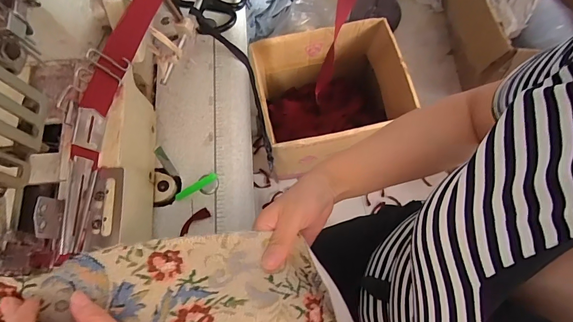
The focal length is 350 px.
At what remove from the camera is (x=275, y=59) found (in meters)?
1.005

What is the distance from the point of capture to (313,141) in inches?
33.87

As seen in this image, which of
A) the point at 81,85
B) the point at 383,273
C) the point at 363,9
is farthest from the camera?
the point at 363,9

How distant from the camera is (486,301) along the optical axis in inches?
8.62

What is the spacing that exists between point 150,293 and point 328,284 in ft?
0.549

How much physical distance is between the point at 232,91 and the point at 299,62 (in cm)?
63.5

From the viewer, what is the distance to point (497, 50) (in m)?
1.072

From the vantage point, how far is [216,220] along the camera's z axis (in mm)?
409

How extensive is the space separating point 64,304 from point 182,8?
405 mm

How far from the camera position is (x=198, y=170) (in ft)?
1.402

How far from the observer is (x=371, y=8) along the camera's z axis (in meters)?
1.306

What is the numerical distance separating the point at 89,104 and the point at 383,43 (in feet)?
2.819

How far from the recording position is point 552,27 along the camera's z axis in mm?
1018

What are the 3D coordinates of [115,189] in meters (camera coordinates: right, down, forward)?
(-0.156, 0.026, 0.319)

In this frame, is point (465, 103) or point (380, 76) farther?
point (380, 76)

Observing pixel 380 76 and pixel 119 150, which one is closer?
pixel 119 150

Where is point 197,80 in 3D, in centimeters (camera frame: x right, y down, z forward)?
(-11.9, -10.7, 46.9)

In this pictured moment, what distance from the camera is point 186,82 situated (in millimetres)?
468

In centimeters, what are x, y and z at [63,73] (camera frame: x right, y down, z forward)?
(-22.9, -9.0, 35.9)

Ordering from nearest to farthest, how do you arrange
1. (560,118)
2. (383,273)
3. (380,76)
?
1. (560,118)
2. (383,273)
3. (380,76)

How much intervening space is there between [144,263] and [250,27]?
107.0 centimetres

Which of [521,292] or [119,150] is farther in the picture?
[119,150]

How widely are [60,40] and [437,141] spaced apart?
399 millimetres
